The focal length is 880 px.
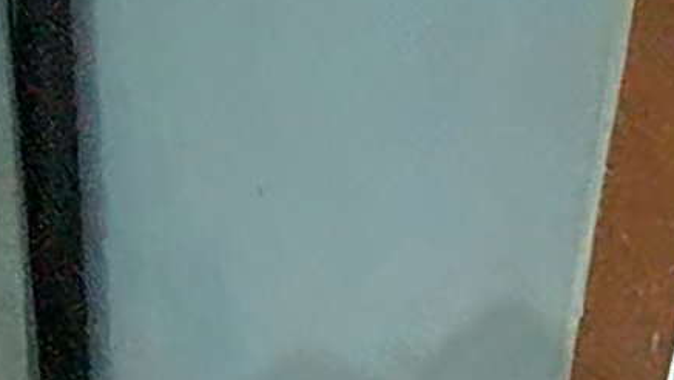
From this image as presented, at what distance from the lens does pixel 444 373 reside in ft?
4.501

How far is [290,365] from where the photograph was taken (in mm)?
1361

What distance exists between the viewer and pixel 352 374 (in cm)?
137.7

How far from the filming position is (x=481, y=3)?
3.704 ft

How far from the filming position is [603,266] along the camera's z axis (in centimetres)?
32.1

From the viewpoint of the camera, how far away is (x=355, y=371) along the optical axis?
1.378 m

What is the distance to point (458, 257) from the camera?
134.4 cm

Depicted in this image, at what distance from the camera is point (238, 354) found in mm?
1366

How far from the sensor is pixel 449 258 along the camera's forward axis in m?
1.341
